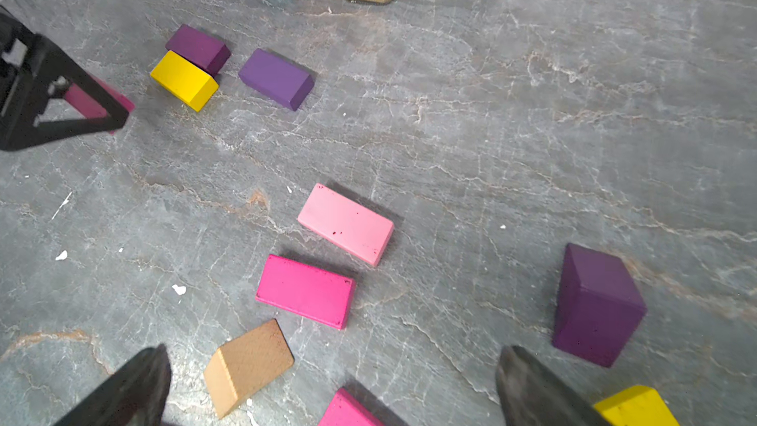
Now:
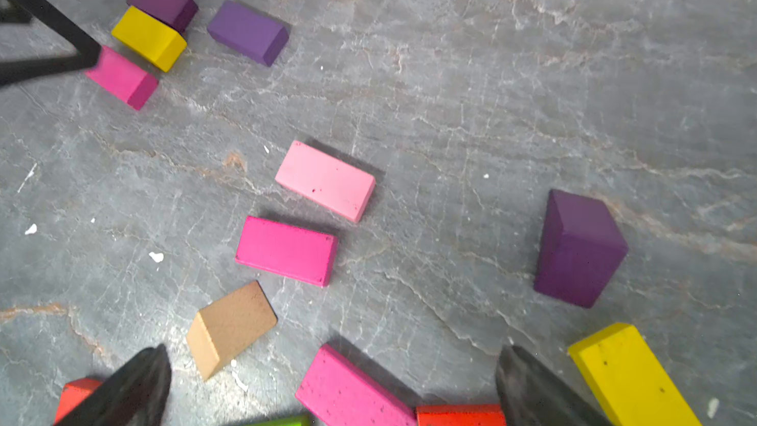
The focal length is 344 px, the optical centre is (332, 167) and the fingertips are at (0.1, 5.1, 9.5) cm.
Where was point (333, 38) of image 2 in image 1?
[356, 86]
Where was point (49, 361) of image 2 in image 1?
[69, 388]
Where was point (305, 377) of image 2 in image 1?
[320, 421]
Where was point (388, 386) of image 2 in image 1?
out of view
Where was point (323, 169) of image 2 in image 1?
[344, 212]
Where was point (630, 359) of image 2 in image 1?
[653, 425]
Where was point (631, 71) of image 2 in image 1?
[646, 131]
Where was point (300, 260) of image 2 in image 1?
[318, 301]
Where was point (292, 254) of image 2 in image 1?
[311, 295]
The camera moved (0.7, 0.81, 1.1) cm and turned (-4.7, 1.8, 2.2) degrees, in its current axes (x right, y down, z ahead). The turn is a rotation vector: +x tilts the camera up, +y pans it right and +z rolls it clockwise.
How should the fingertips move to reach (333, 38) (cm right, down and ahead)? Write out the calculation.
Match in image 1: (356, 86)
Lens distortion: small, but non-square pixels can throw off triangulation
Estimated depth ≈ 26.8 cm
Right of the camera ≈ 0.0 cm
Down from the camera ≈ -9.4 cm
From the fingertips = (right, down, depth) − fingertips = (0.0, -9.4, 26.8) − (0.1, 5.1, 9.5) = (-0.1, -14.5, 17.3) cm
Between the fingers? no
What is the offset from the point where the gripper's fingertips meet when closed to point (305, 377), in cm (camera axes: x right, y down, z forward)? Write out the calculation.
Match in image 1: (320, 421)
Lens distortion: small, but non-square pixels can throw off triangulation
Estimated depth ≈ 19.0 cm
Right of the camera ≈ -1.5 cm
Down from the camera ≈ 10.8 cm
From the fingertips = (right, down, depth) − fingertips = (-1.5, 10.8, 19.0) − (0.1, 5.1, 9.5) = (-1.6, 5.7, 9.5) cm
Between the fingers? no
